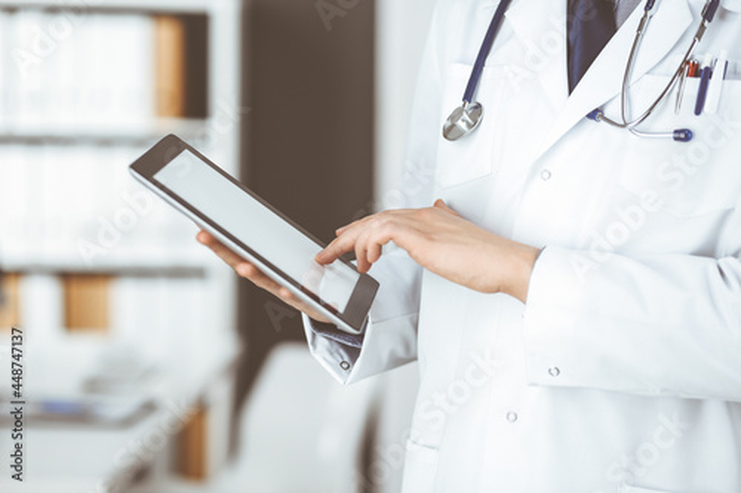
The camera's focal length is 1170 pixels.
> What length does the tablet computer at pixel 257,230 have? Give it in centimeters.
24 centimeters
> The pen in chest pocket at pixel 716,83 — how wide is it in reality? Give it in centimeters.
1 centimeter
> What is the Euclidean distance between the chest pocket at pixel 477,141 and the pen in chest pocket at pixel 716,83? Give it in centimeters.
23 centimeters
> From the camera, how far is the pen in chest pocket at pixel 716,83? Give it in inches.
41 inches
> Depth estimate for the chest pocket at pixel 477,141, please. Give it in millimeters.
1150 millimeters
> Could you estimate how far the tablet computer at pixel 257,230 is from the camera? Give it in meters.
1.04 meters
